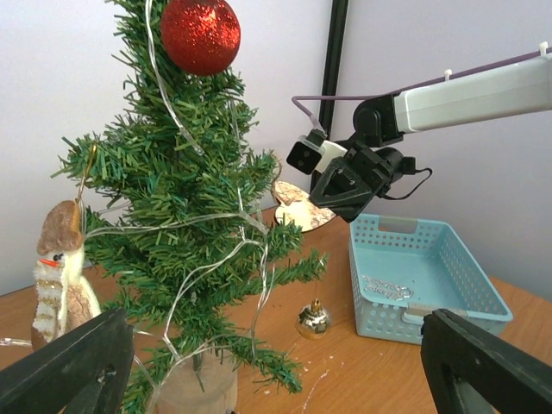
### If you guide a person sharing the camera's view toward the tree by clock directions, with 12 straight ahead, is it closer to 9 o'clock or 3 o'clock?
9 o'clock

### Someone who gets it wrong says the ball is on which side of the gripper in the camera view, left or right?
right

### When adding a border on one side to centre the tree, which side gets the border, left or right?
left

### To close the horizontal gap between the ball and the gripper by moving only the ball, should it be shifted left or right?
right

